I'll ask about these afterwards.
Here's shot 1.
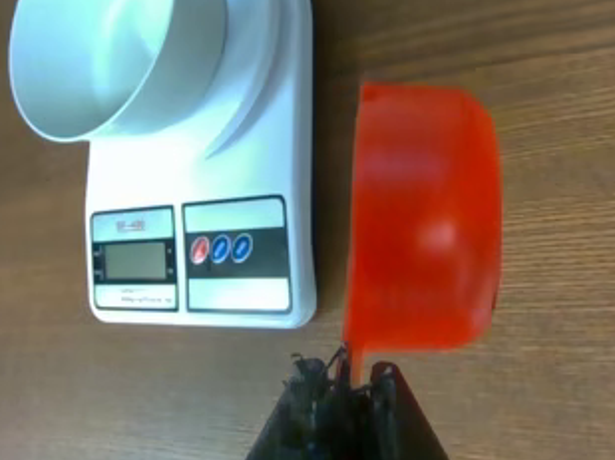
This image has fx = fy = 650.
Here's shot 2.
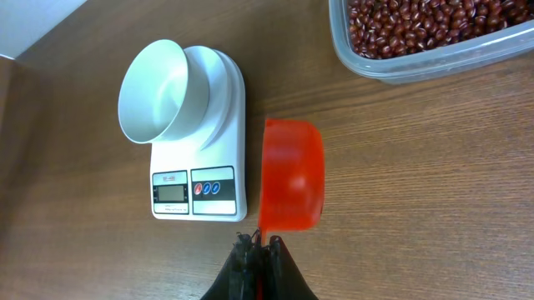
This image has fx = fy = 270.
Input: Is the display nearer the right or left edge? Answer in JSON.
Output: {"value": "left"}
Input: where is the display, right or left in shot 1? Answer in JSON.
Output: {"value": "left"}
